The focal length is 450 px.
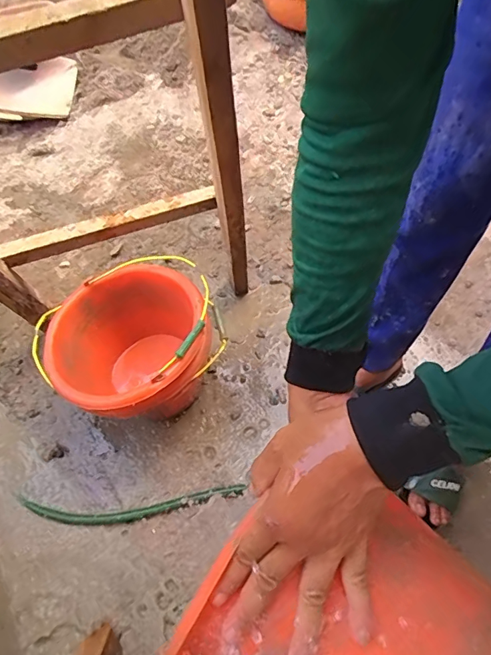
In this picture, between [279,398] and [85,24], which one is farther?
[279,398]

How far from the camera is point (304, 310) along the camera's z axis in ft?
1.354

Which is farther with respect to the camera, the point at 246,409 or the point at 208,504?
the point at 246,409

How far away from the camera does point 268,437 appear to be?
38.29 inches

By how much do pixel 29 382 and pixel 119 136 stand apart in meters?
0.873

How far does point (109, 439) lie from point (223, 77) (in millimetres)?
748

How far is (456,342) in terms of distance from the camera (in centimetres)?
106.4

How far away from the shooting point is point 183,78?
1562mm

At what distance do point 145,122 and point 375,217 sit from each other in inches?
53.12

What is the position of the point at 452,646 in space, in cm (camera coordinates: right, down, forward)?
(13.9, 21.4, 30.5)

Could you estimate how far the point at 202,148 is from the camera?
1.459 meters

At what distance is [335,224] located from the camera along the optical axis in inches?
14.32

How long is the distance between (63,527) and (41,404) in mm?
278

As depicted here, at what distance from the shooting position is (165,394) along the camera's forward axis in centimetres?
77.6

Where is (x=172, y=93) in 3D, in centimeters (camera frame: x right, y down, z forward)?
(-24.7, -79.8, 154.2)

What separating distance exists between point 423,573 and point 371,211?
275 mm

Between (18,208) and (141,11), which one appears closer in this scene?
(141,11)

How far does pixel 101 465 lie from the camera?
960mm

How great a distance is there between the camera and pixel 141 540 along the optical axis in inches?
34.46

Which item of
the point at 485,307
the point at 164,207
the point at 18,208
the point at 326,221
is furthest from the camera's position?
the point at 18,208

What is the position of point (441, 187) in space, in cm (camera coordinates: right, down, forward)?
(25.4, -18.0, 58.5)

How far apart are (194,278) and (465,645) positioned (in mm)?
1043

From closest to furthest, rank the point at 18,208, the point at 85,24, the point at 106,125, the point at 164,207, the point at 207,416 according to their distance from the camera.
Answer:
the point at 85,24
the point at 164,207
the point at 207,416
the point at 18,208
the point at 106,125
